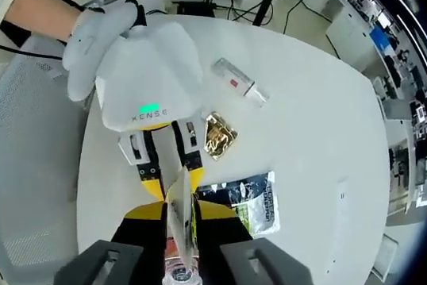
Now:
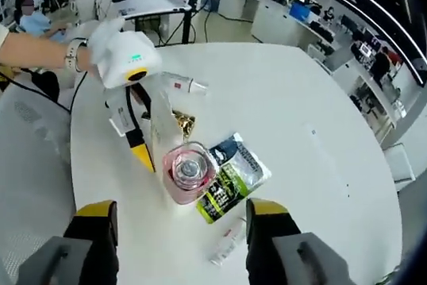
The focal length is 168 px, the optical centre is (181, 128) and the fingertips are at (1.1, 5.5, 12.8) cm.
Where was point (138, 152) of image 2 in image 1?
[149, 186]
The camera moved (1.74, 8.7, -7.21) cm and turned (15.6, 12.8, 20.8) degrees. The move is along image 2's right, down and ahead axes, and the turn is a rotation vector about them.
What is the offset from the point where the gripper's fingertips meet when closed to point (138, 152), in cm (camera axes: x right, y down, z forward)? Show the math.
Match in image 1: (149, 186)
Lens distortion: small
Corrected for the turn = (149, 186) rotated by (-15.6, -12.8, -20.8) degrees = (138, 267)
Parallax in y = 267 - 152 = 115 px
Pixels from centre = 267 - 128 = 139 px
Depth = (focal length * move down - pixels from centre * move ahead) / parallax = (168 * 8.7 - 139 * (-7.21)) / 115 = (1461.6 - (-1002.19)) / 115 = 2463.79 / 115 = 21.4 cm
Right of the camera ≈ -5.7 cm
Down from the camera ≈ 3.1 cm
Offset = (right, down, depth) - fingertips = (-5.7, 3.1, 21.4) - (1.1, 5.5, 12.8) = (-6.8, -2.4, 8.6) cm
Would the fingertips close on that exact spot? no
